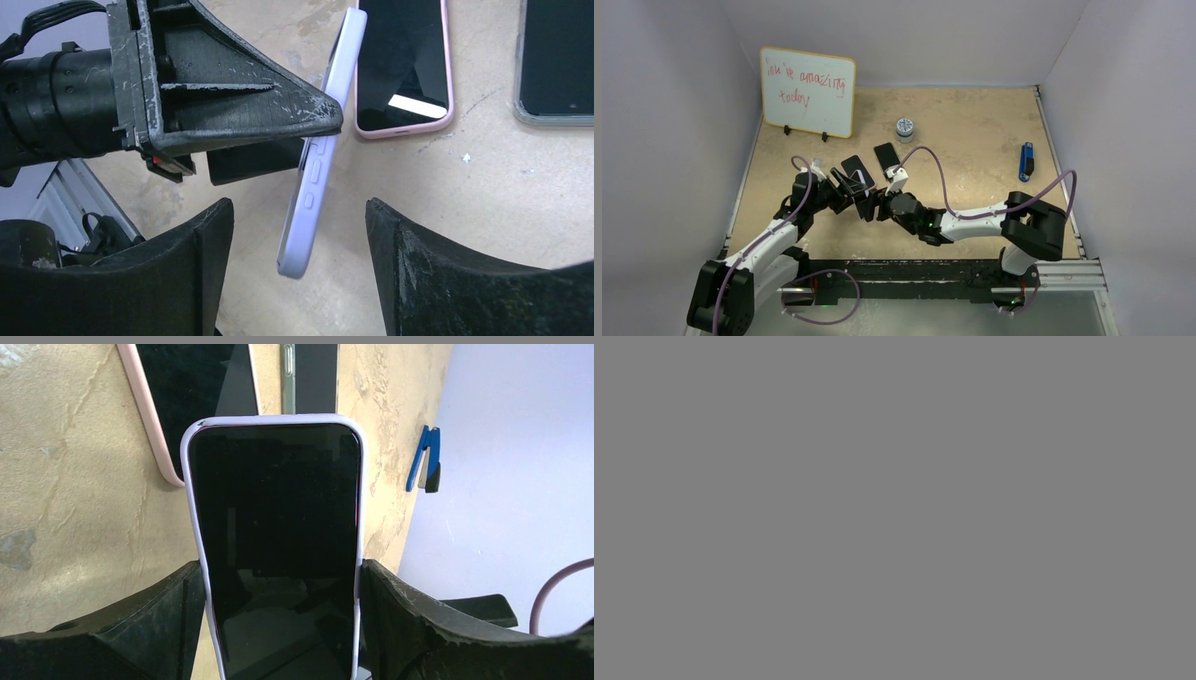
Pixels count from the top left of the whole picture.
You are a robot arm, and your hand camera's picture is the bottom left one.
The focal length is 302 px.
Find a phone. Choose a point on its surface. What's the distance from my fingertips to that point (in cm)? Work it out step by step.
Where the fingertips would meet: pixel (285, 565), depth ≈ 14.8 cm
Phone: pixel (274, 540), depth ≈ 13.0 cm
Forward = object depth - fingertip depth = 13.0 - 14.8 = -1.8 cm
Right of the fingertips ≈ -0.4 cm
Down from the fingertips ≈ -1.4 cm
Straight-line distance = √(forward² + right² + down²) = √((-1.8)² + (-0.4)² + (-1.4)²) = 2.3 cm
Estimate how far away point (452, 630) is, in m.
0.064
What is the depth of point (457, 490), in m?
0.749
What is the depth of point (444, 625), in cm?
6.9
